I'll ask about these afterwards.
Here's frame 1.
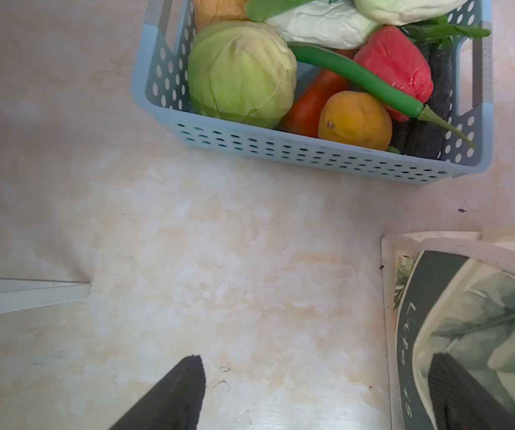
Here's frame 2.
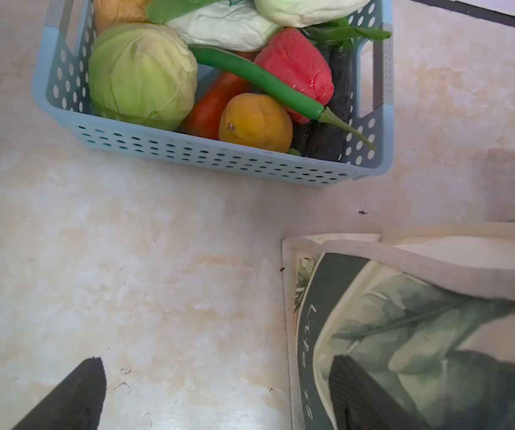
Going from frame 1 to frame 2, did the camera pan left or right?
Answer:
Right.
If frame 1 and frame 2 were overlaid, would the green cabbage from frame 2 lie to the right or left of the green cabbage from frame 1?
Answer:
Left.
